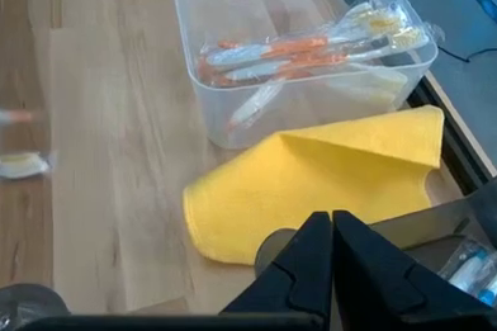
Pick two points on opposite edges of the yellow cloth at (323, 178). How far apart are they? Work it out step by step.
True size ≈ 20.2 cm
Edges: (188, 222), (440, 141)
Apparent size = √((440 − 188)² + (222 − 141)²) = 265 px
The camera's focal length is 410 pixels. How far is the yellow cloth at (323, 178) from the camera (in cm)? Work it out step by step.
Depth = focal length × true size / apparent size = 410 × 20.2 / 265 = 31.3 cm
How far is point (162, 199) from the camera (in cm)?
31.7
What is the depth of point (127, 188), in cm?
31.9
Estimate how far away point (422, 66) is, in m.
0.326
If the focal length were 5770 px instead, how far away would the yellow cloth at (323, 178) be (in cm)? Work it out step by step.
Depth = focal length × true size / apparent size = 5770 × 20.2 / 265 = 439.8 cm
